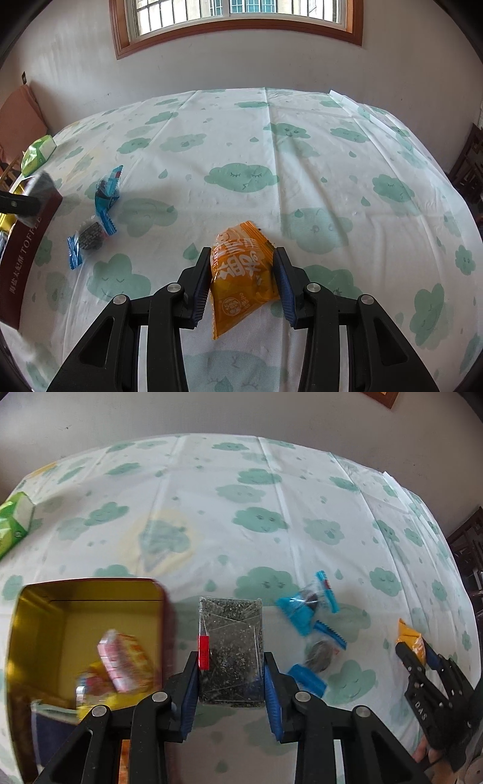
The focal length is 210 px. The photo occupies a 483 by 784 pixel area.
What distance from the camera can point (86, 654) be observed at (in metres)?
0.154

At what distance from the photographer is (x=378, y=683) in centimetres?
17.8

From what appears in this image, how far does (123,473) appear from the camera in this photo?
273 millimetres

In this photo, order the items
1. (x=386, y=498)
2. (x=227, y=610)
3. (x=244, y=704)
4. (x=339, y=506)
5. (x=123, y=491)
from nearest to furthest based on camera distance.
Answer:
(x=244, y=704) < (x=227, y=610) < (x=123, y=491) < (x=339, y=506) < (x=386, y=498)

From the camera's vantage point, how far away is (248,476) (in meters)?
0.289

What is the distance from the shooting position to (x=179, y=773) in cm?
12.1

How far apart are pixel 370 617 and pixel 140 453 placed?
466mm

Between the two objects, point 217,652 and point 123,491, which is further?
point 123,491

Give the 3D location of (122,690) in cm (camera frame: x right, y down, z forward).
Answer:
(-8.8, 7.4, 12.1)

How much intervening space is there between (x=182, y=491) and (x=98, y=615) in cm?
19.4

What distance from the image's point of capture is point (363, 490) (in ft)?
1.108

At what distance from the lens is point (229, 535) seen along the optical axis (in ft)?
0.759

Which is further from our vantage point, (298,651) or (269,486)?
(269,486)

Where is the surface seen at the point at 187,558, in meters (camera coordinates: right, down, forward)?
(-0.057, -0.033, 0.213)

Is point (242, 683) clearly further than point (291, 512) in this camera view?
No

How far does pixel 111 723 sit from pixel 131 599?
14.3 cm

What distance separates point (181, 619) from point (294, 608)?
106 mm

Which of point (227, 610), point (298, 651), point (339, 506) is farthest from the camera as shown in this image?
point (339, 506)

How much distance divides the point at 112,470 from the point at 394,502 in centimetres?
59.0

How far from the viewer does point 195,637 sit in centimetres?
17.8

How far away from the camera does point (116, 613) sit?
6.93 inches

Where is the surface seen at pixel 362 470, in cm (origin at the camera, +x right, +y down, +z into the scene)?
(30.5, -30.1, 39.2)
